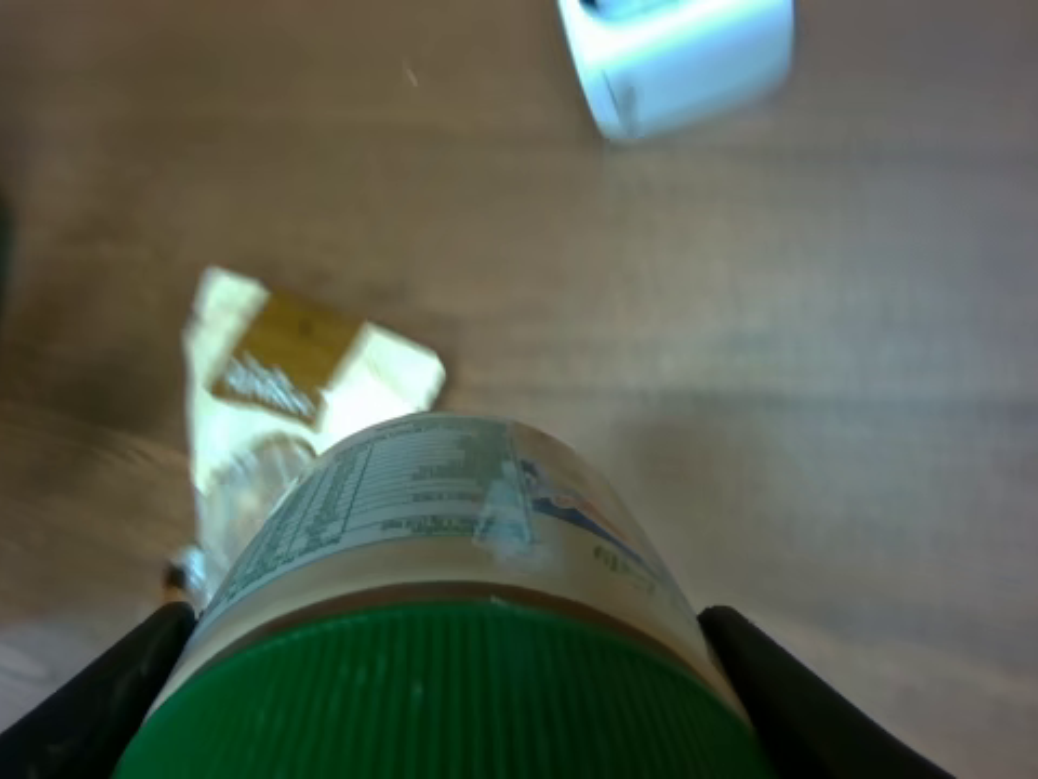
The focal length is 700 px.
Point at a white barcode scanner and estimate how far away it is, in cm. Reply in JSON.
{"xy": [680, 57], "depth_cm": 29.7}
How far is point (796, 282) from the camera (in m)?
0.317
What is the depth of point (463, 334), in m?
0.373
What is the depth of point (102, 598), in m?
0.445
